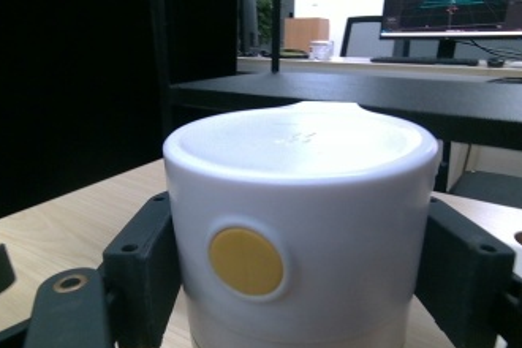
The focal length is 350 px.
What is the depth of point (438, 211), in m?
0.09
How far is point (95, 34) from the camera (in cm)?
118.2
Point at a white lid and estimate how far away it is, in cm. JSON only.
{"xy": [309, 141], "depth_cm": 7.2}
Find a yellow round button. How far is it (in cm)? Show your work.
Position in the image: (245, 260)
Edges: (218, 233), (273, 288)
Apparent size = sqrt((273 - 218)**2 + (288 - 233)**2) = 78 px
Physical size ~ 1.4 cm
Distance = focal length * physical size / apparent size = 350 * 1.4 / 78 = 6.3 cm
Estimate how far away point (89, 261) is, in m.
0.34
